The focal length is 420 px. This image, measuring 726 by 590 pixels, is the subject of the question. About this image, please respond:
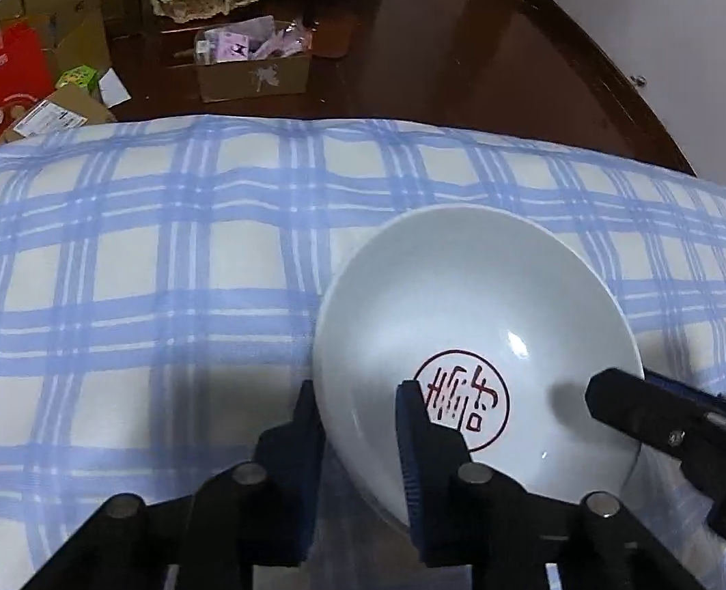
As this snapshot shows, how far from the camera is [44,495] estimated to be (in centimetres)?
10.0

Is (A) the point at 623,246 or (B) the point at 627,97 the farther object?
(B) the point at 627,97

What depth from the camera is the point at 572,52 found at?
53.90 inches

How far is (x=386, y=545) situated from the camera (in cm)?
12.2

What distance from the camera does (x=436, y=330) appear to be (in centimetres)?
15.2

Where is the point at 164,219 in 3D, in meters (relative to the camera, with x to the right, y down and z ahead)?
(-0.079, -0.030, 0.153)

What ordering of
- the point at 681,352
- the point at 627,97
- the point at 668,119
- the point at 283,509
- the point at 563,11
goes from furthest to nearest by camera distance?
the point at 563,11
the point at 627,97
the point at 668,119
the point at 681,352
the point at 283,509

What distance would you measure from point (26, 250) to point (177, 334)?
0.090 meters

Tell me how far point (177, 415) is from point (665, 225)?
28.6 cm

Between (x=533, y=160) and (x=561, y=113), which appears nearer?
(x=533, y=160)

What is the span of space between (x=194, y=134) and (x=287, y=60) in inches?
27.17

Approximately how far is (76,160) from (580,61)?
5.856ft

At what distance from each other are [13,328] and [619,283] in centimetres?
28.1

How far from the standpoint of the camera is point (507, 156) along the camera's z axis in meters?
0.212

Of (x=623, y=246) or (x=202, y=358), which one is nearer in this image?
(x=202, y=358)

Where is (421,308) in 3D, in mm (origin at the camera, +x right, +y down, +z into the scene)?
(21, 5, 149)

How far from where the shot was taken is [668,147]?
1063 mm

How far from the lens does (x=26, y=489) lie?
0.323ft

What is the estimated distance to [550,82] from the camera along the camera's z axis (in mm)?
1187

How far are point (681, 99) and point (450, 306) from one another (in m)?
1.445

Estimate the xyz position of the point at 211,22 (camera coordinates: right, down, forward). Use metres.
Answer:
(-0.337, -0.603, 0.747)

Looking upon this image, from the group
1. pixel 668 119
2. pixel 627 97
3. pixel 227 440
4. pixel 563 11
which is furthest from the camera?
pixel 563 11

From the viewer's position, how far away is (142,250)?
5.74 inches
